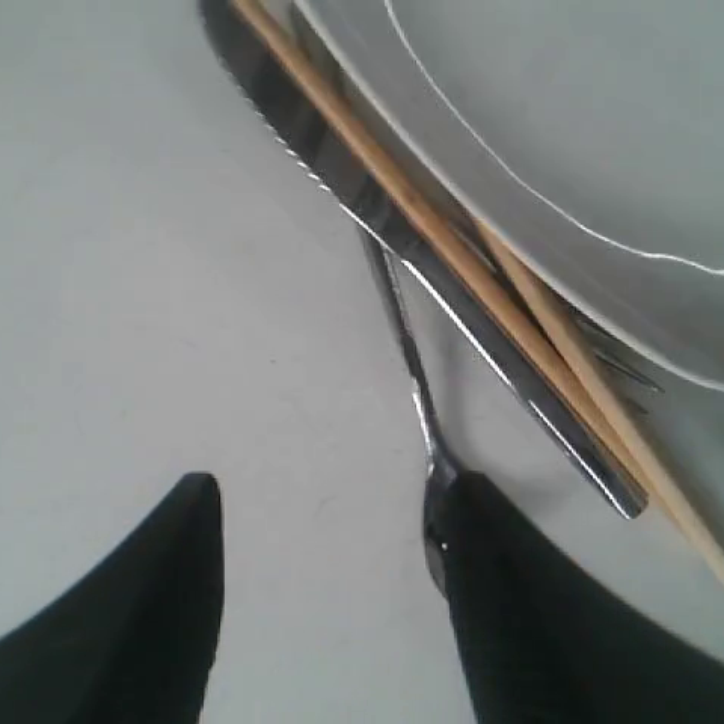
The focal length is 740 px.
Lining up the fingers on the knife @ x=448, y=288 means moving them 3.7 centimeters right and 0.3 centimeters up.
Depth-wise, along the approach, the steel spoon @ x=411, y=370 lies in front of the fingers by 11.0 centimeters.
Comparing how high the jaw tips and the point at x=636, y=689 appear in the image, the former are higher.
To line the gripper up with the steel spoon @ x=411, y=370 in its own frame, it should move 2.5 centimeters right and 2.1 centimeters down.
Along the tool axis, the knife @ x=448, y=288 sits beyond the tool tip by 11.9 centimeters.
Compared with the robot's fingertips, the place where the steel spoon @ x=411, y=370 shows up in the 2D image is higher.
